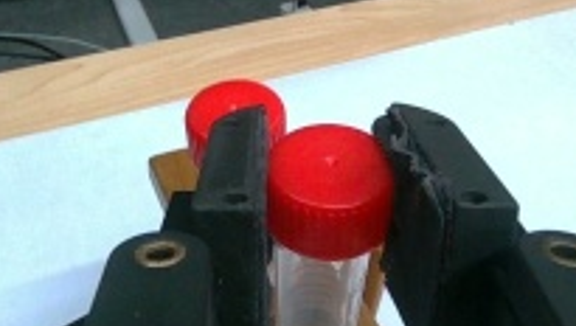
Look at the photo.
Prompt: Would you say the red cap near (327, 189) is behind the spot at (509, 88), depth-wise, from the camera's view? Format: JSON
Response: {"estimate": false}

